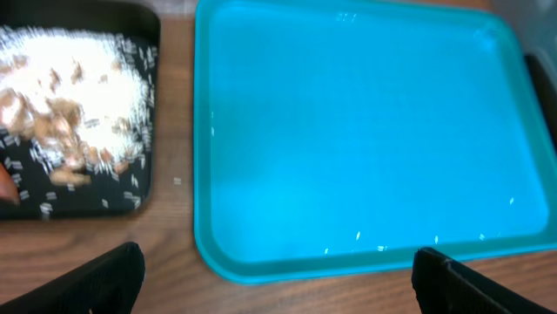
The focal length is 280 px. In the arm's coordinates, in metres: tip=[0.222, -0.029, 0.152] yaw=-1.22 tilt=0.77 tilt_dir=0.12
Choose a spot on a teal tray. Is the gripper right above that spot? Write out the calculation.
Teal tray: pixel (374, 152)
Going straight down, the gripper lands at: (237, 248)
Error right in the image ≈ 0.139 m
Error up in the image ≈ 0.097 m
Image right, in the arm's axes = (cos(yaw), sin(yaw)) = (cos(-1.22), sin(-1.22)) = (0.344, -0.939)
Image up, in the arm's axes = (-sin(yaw), cos(yaw)) = (0.939, 0.344)
Move = error right × image right + error up × image up = 0.139 × (0.344, -0.939) + 0.097 × (0.939, 0.344) = (0.139, -0.097) m
Goal = tip + move = (0.222, -0.029) + (0.139, -0.097) = (0.361, -0.126) m
Length of the move = √(0.139² + (-0.097)²) = 0.169 m
Lined up (within 0.02 m)? 0.169 ≥ 0.02, so no
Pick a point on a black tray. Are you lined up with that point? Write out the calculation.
Black tray: pixel (130, 20)
Going straight down, the gripper lands at: (237, 248)
Error right in the image ≈ -0.108 m
Error up in the image ≈ 0.196 m
Image right, in the arm's axes = (cos(yaw), sin(yaw)) = (cos(-1.22), sin(-1.22)) = (0.344, -0.939)
Image up, in the arm's axes = (-sin(yaw), cos(yaw)) = (0.939, 0.344)
Move = error right × image right + error up × image up = -0.108 × (0.344, -0.939) + 0.196 × (0.939, 0.344) = (0.147, 0.169) m
Goal = tip + move = (0.222, -0.029) + (0.147, 0.169) = (0.369, 0.140) m
Length of the move = √(0.147² + 0.169²) = 0.224 m
Lined up (within 0.02 m)? 0.224 ≥ 0.02, so no
